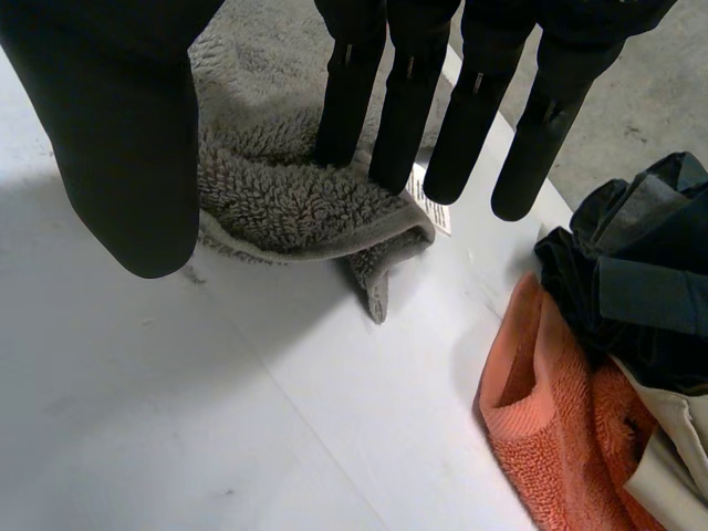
The estimated depth of the spot at pixel 146,287 from the camera is 5 inches.
Of the pair the spot at pixel 172,301 and the spot at pixel 571,357, the one farther out is the spot at pixel 571,357.
The camera is separated from the grey towel at pixel 288,209 by 6 inches.
The z-distance from the camera to the orange towel at pixel 552,444 is 7 inches.
The grey towel at pixel 288,209 and the spot at pixel 146,287 sit about 2 inches from each other.
The range from the camera to the spot at pixel 597,156 is 21 inches.
The distance between the lens and the spot at pixel 59,230 is 5 inches.
